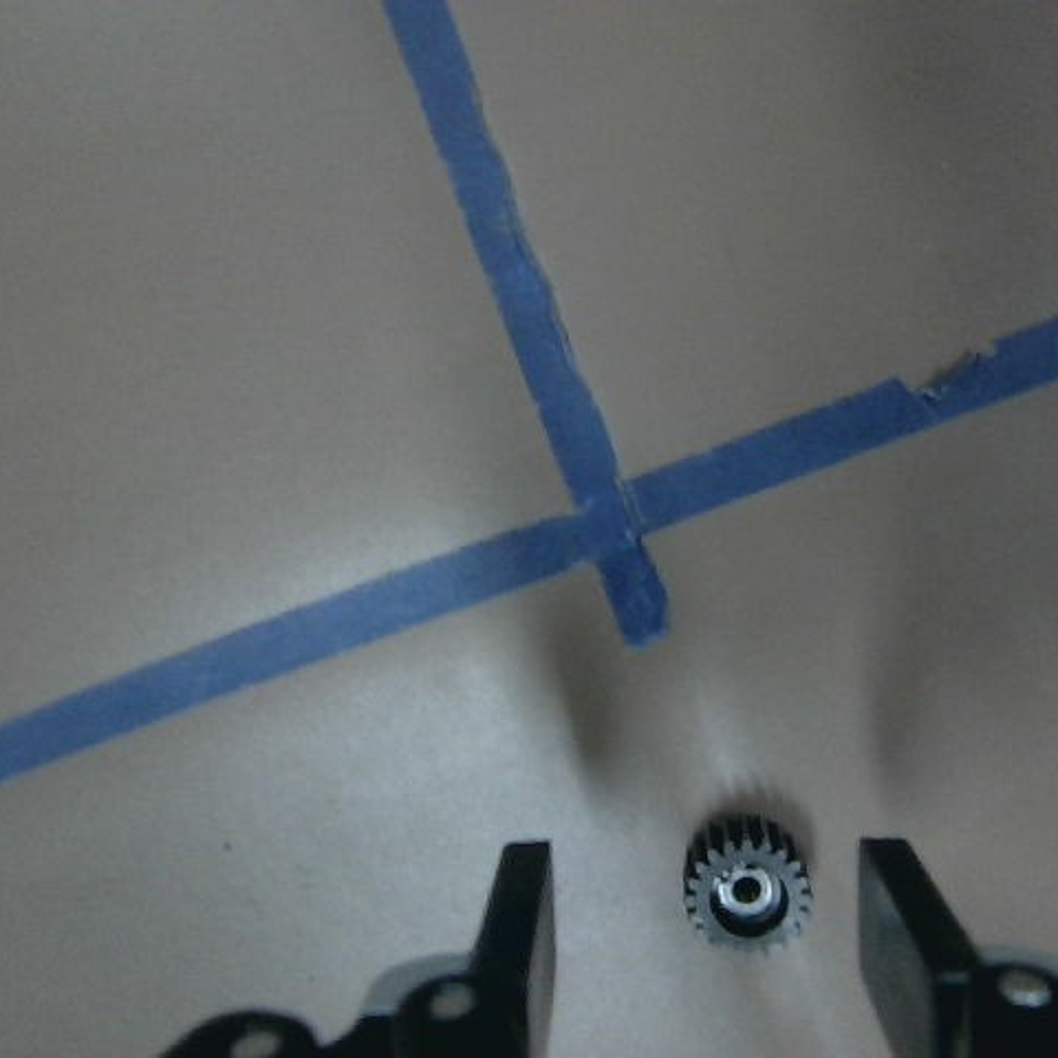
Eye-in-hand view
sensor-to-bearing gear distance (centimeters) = 17.8
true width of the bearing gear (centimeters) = 2.1
